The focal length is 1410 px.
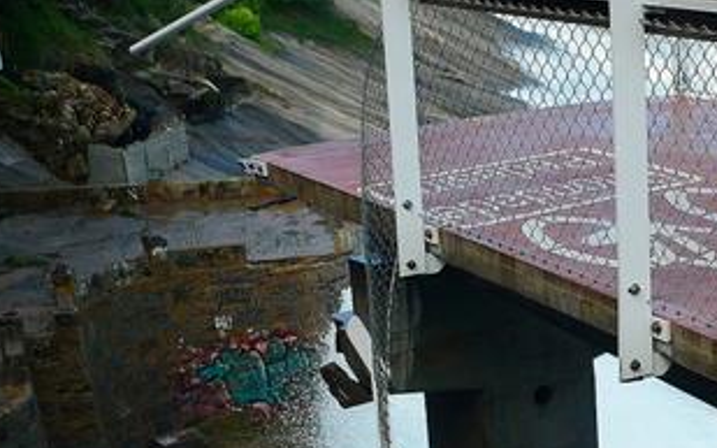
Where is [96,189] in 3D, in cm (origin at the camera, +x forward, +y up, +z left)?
(2072, 50, 379)

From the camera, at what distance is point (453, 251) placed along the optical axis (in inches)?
213

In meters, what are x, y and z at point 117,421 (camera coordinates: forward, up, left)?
(17.00, -2.37, 2.89)

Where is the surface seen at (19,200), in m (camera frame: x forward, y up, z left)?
(20.43, 0.32, 4.82)

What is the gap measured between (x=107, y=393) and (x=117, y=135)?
289 inches

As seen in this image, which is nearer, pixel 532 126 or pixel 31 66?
pixel 532 126

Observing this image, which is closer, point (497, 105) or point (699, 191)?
point (699, 191)

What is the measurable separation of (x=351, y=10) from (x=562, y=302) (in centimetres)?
3846

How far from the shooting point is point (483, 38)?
5961 mm

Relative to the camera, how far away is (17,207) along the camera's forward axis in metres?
20.4

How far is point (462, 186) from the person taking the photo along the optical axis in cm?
617

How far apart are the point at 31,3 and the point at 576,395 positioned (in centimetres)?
2165

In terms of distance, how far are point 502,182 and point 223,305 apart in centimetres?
1238

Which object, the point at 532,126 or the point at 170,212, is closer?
the point at 532,126

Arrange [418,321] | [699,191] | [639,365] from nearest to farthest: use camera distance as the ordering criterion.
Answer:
[639,365] → [699,191] → [418,321]

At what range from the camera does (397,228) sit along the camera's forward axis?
5.52 m

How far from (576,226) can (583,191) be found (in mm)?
476

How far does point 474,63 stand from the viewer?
6.31 meters

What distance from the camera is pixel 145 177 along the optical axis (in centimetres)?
2255

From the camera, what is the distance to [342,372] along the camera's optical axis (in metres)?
7.57

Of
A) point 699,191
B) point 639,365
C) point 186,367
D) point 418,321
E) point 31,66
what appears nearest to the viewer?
point 639,365

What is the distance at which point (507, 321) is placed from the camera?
7.06 meters

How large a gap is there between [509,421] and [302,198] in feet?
5.33
